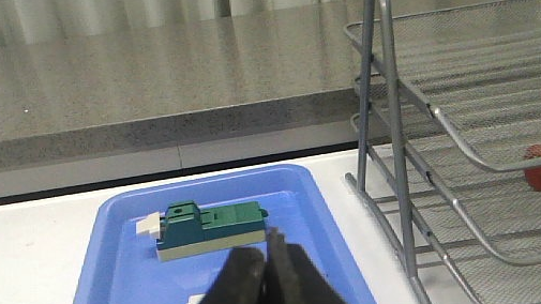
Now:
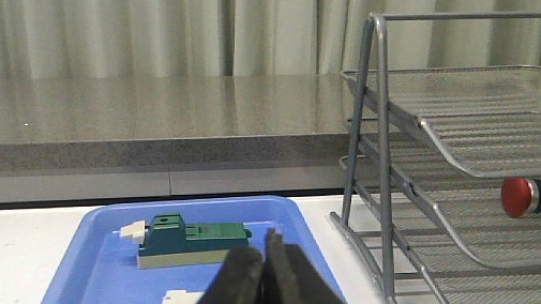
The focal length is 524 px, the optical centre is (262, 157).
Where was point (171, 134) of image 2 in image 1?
[174, 107]
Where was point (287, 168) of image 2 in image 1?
[297, 129]
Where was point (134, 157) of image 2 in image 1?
[140, 137]
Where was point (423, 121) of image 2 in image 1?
[436, 109]
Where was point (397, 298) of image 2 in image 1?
[421, 273]
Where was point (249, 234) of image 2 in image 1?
[265, 214]
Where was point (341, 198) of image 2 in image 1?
[356, 157]
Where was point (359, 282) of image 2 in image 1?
[380, 254]
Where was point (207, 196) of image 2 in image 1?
[219, 165]
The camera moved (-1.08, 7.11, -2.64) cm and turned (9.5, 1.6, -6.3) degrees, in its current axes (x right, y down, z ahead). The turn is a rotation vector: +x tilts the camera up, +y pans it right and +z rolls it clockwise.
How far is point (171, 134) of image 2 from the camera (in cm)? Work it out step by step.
Same point in image 1: (174, 107)
Lens distortion: small
With the camera's turn undone = (174, 107) rotated by (-9.5, -1.6, 6.3) degrees = (160, 184)
Shift in y = 184 - 134 = 50 px
Pixels from centre = 184 - 157 = 27 px
Depth = (focal length × move down - pixels from centre × move ahead) / shift = (524 × 7.11 - 27 × (-2.64)) / 50 = (3725.64 - (-71.28)) / 50 = 3796.92 / 50 = 75.9 cm
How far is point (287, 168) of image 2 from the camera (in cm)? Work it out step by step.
Same point in image 1: (297, 129)
Lens distortion: small
With the camera's turn undone = (297, 129) rotated by (-9.5, -1.6, 6.3) degrees = (281, 219)
Shift in y = 219 - 168 = 51 px
Pixels from centre = 219 - 157 = 62 px
Depth = (focal length × move down - pixels from centre × move ahead) / shift = (524 × 7.11 - 62 × (-2.64)) / 51 = (3725.64 - (-163.68)) / 51 = 3889.32 / 51 = 76.3 cm
